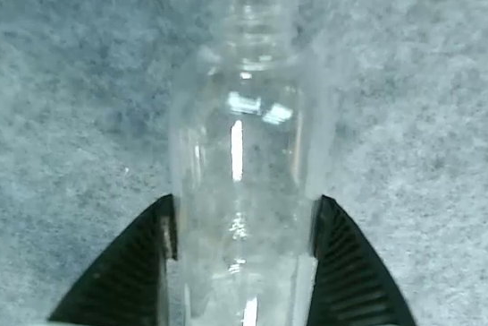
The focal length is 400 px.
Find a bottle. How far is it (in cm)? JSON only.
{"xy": [241, 123], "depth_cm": 11.4}
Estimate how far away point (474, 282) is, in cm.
15.0
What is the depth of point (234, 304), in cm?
14.5
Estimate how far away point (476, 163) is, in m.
0.125
